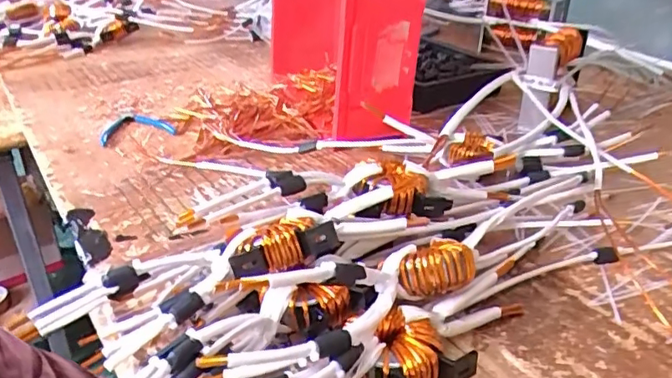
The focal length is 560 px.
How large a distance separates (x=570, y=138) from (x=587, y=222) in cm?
15.8

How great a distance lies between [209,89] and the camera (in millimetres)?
1118

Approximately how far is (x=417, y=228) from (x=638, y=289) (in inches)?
9.99

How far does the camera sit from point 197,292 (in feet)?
1.730

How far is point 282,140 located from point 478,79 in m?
0.395

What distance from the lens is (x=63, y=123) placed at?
98.5cm

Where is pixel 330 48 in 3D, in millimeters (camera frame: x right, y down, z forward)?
(-10, -251, 1003)

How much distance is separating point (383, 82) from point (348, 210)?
367 mm

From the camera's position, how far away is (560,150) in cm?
79.2

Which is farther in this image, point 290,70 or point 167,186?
point 290,70

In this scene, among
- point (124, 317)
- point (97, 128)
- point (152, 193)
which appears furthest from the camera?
point (97, 128)

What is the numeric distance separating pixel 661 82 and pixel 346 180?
89.9 cm

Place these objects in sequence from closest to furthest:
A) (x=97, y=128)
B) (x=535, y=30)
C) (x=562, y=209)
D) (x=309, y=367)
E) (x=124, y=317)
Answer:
(x=309, y=367) < (x=124, y=317) < (x=562, y=209) < (x=97, y=128) < (x=535, y=30)

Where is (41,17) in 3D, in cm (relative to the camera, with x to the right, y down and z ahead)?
(-73.8, -43.0, 140.3)

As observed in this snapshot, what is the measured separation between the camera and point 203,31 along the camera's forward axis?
1.427 m

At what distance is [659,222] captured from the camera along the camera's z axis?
2.404 feet

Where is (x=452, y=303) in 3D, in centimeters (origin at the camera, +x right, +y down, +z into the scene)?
(10.9, 10.8, 52.5)

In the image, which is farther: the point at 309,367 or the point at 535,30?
the point at 535,30

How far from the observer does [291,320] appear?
533 mm

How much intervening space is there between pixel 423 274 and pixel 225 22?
1.154 meters

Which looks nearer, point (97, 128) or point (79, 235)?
point (79, 235)

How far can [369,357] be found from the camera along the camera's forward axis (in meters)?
0.464

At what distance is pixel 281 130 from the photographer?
92.6cm
